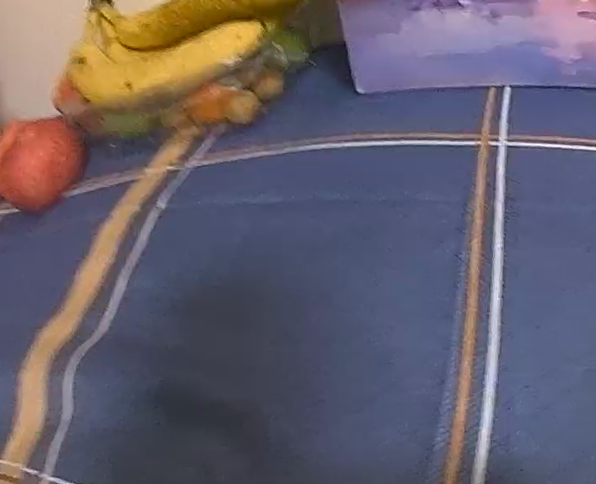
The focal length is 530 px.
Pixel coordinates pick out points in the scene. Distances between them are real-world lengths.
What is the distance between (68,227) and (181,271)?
0.469 feet

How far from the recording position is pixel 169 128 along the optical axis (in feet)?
1.35

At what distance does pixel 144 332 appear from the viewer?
25.8 cm

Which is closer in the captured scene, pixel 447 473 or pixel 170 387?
pixel 447 473

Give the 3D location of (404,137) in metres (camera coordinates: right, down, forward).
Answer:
(0.059, -0.062, 0.300)

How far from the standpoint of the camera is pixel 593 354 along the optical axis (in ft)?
0.56

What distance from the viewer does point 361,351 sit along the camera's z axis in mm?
207

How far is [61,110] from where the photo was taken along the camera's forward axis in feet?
1.40

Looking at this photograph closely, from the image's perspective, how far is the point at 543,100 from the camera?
29.5 cm

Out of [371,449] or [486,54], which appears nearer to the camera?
[371,449]

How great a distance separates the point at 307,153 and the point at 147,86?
0.14 m

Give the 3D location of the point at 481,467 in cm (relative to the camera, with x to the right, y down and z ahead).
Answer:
(6.1, 7.4, 15.8)

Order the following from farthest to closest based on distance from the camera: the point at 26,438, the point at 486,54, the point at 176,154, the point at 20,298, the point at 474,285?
the point at 176,154, the point at 20,298, the point at 486,54, the point at 26,438, the point at 474,285

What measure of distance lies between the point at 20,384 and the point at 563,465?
0.28 metres

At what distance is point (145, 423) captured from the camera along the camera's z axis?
0.720ft

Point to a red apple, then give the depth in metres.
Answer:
(32,163), 0.388 metres

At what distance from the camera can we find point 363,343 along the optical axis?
209 millimetres

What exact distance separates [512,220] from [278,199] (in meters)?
0.13

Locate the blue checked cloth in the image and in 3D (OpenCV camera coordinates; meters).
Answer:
[309,340], at (0.005, 0.041, 0.220)
